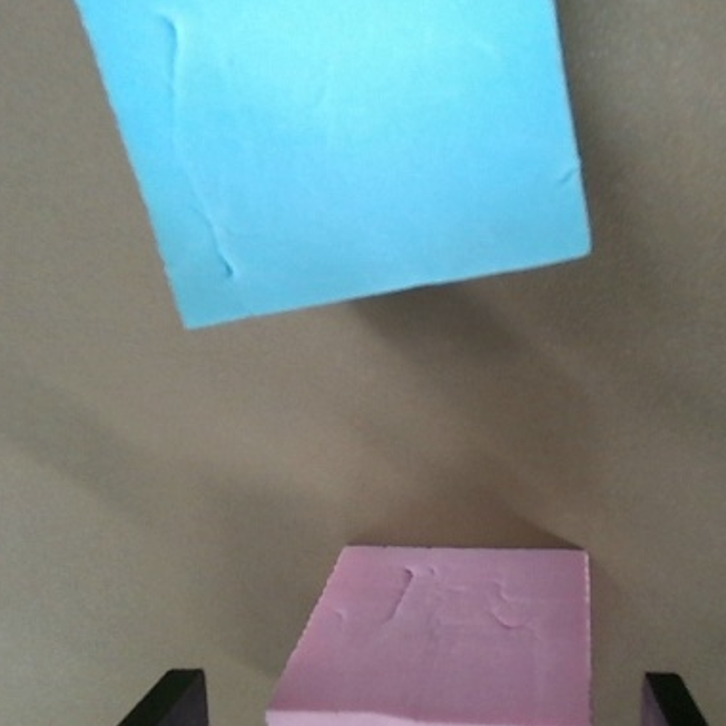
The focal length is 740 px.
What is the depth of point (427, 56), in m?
0.091
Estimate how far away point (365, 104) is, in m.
0.094
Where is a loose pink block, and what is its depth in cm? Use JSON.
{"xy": [446, 694], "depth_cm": 14.3}
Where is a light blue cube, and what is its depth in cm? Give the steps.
Position in the image: (348, 130)
Edge pixels: (128, 148), (563, 80)
Span in pixels = √((563 − 128)² + (148 − 80)²) = 440 px
True span ≈ 5.9 cm
Depth = focal length × true span / span in pixels = 740 × 5.9 / 440 = 9.9 cm
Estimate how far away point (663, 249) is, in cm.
15.4
